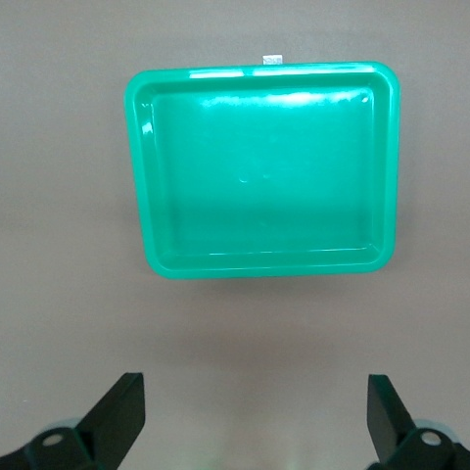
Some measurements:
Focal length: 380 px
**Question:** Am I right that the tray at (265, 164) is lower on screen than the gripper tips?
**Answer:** No.

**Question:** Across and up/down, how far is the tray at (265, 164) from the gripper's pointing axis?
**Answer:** It's 1.0 centimetres left and 13.1 centimetres up in the gripper's frame.

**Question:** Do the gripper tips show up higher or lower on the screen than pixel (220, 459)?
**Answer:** In the picture, the gripper tips appear higher than pixel (220, 459).

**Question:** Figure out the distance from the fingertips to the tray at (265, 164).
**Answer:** Distance is 37.4 centimetres.

